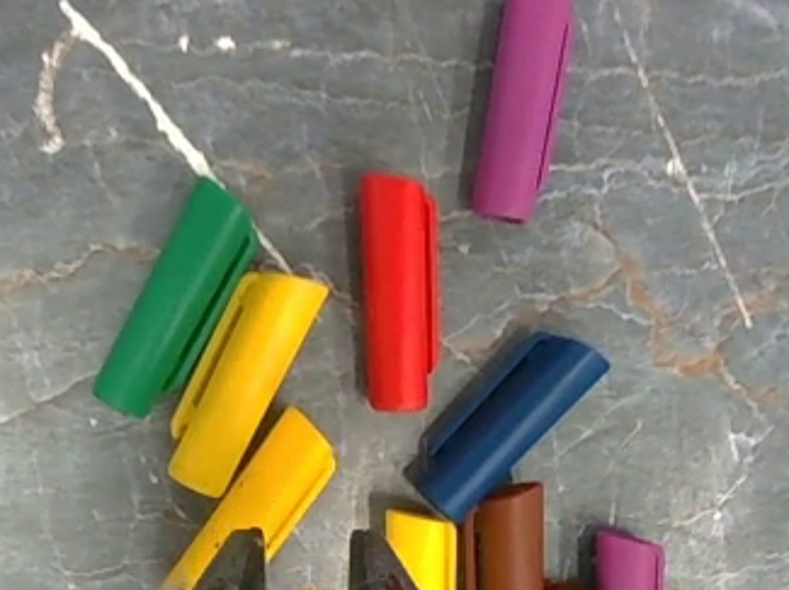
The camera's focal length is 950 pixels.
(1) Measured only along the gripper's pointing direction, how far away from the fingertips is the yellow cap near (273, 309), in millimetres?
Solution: approx. 39 mm
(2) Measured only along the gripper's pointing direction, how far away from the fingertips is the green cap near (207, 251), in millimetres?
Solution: approx. 45 mm
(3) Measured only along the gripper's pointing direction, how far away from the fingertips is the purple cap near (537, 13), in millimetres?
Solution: approx. 80 mm
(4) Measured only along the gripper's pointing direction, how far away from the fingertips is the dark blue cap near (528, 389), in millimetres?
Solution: approx. 36 mm
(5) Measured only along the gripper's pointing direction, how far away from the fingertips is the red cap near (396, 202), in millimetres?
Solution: approx. 54 mm
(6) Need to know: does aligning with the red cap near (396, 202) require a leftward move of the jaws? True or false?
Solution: false
